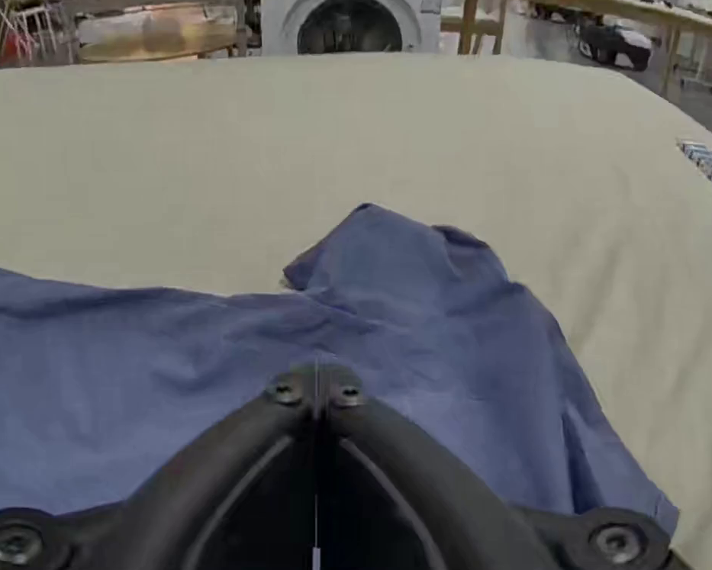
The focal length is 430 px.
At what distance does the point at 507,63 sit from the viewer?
818mm

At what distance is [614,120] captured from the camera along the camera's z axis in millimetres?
610

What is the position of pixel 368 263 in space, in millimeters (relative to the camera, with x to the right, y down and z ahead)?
(10, -16, 323)

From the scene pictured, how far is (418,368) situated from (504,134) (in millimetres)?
397

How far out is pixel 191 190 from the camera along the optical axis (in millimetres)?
402

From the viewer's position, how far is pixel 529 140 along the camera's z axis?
529 mm

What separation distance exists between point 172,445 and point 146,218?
225 mm

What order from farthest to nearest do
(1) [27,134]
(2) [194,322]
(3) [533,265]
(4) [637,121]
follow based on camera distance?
1. (4) [637,121]
2. (1) [27,134]
3. (3) [533,265]
4. (2) [194,322]

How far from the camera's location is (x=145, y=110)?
0.548 m

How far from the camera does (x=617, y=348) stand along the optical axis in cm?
28.4

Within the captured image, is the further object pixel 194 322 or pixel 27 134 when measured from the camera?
pixel 27 134

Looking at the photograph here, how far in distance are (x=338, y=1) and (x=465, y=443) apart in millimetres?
1320

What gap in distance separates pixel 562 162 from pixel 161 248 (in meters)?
0.459

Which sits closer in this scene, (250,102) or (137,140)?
(137,140)

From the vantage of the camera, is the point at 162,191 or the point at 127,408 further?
the point at 162,191

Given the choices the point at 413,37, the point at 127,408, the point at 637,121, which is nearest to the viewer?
the point at 127,408

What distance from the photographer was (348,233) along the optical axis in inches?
13.23

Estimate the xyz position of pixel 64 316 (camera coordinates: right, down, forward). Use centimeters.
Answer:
(-20.8, 3.4, 27.1)

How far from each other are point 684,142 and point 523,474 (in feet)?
2.134

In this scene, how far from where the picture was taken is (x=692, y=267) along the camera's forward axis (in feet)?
1.137

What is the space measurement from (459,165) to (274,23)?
1.035 meters

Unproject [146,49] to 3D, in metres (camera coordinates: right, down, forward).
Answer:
(-0.798, -0.860, 1.335)

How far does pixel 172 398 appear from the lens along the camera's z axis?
24.3 cm
